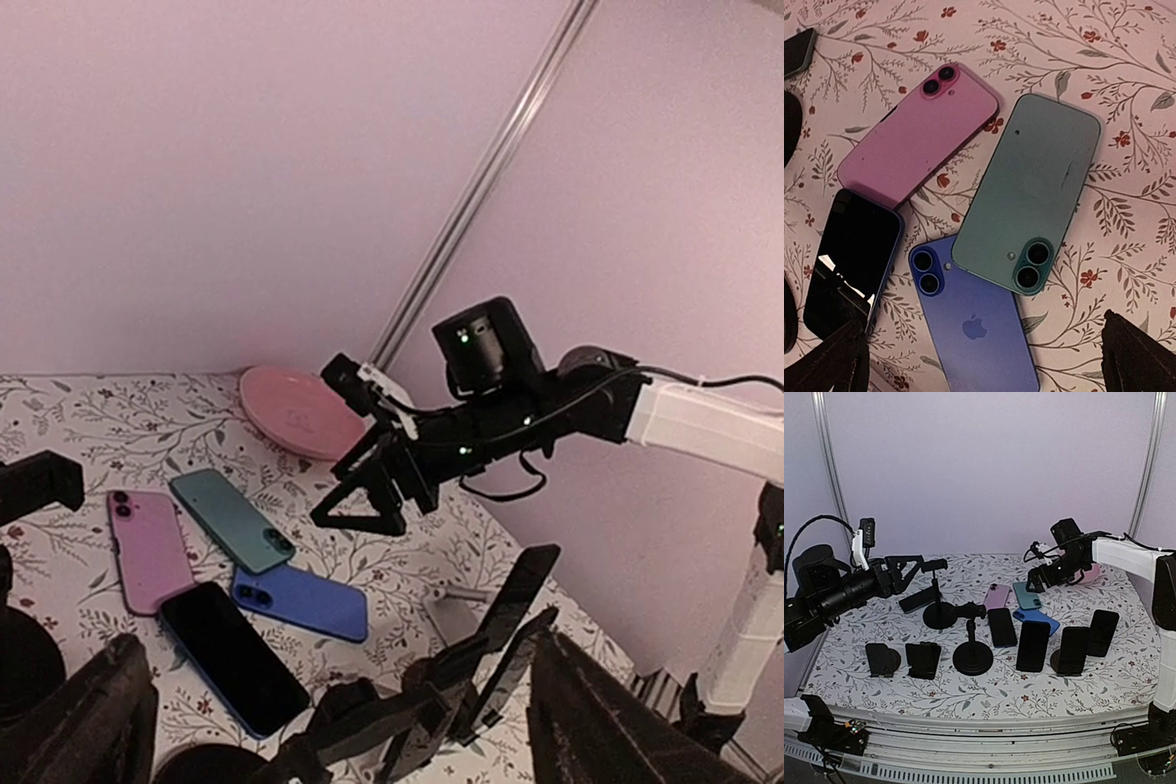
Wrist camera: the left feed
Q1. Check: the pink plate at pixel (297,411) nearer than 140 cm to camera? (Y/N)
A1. Y.

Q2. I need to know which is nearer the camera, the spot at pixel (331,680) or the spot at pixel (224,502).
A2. The spot at pixel (331,680).

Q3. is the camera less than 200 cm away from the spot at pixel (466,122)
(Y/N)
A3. Y.

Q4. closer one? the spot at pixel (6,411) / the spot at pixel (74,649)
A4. The spot at pixel (74,649).

